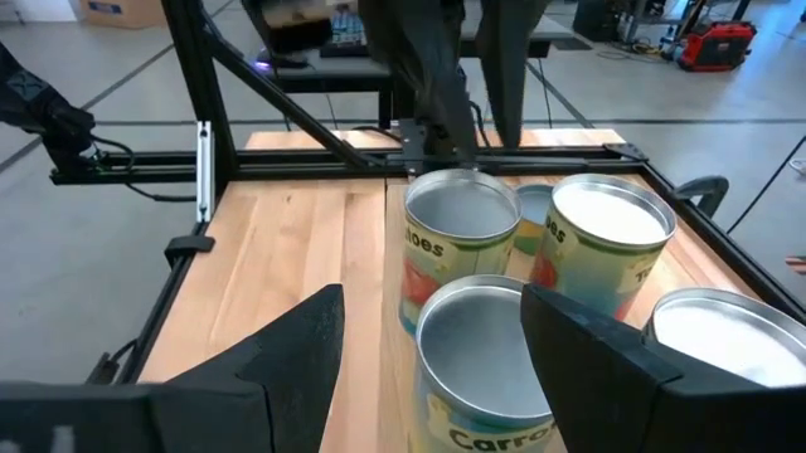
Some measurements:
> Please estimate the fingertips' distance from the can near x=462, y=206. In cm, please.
13.4 cm
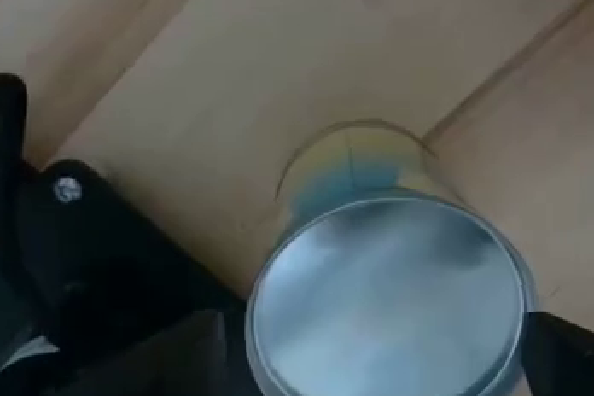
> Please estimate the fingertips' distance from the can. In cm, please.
2.5 cm
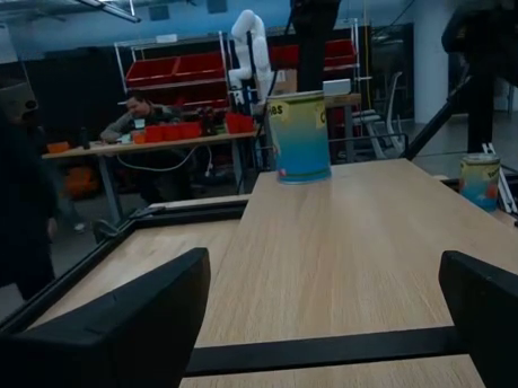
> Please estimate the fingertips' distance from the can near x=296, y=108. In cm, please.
31.4 cm
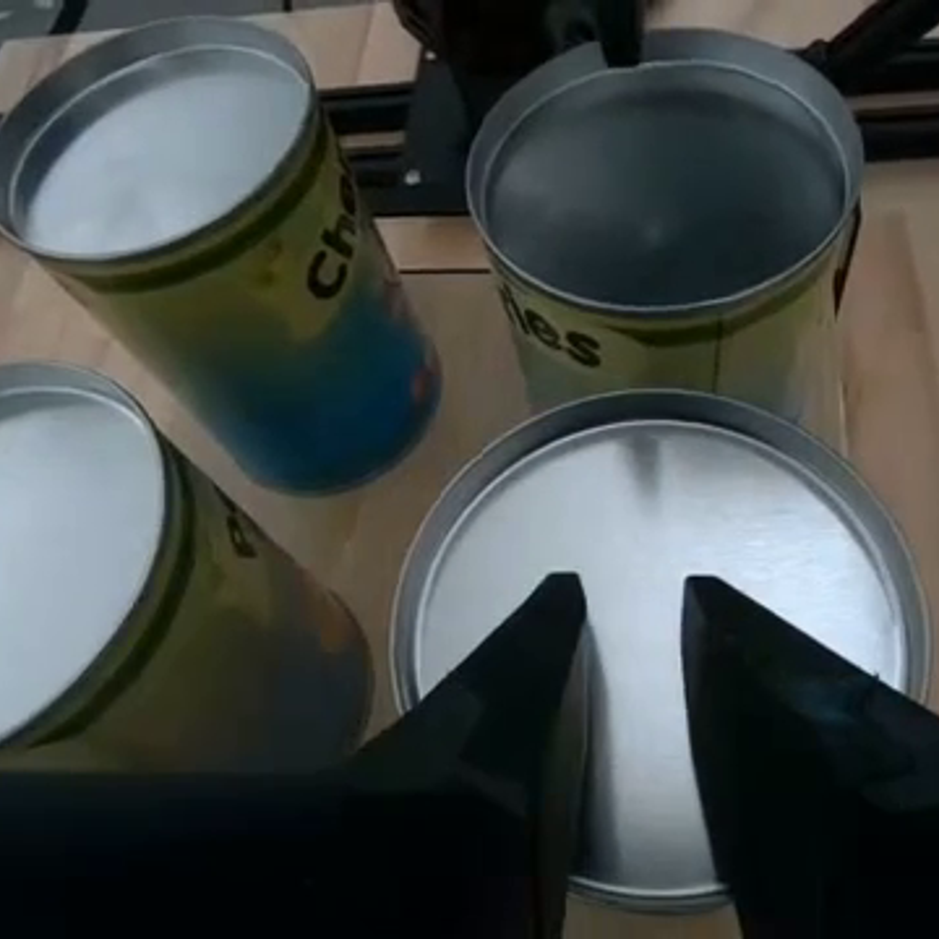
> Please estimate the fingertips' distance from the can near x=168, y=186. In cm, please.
12.6 cm
